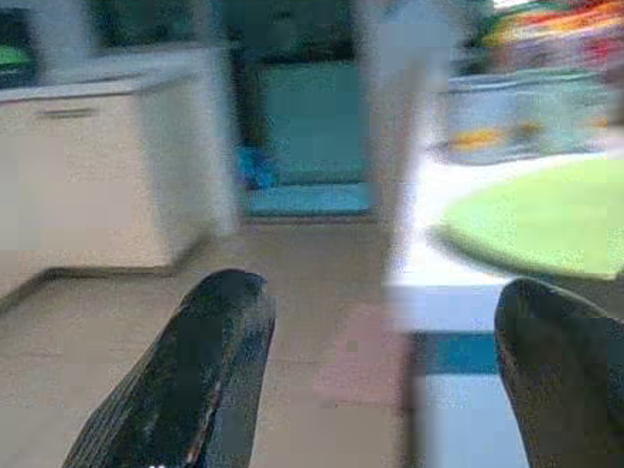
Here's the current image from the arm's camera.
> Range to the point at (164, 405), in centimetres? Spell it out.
Six centimetres
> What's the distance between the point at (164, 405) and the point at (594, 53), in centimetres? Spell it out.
Seventy-two centimetres
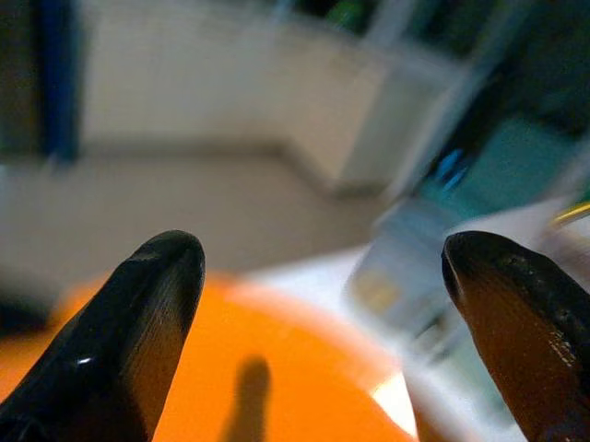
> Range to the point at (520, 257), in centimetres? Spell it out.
Eight centimetres
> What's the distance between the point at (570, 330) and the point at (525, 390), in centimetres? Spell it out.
Two centimetres
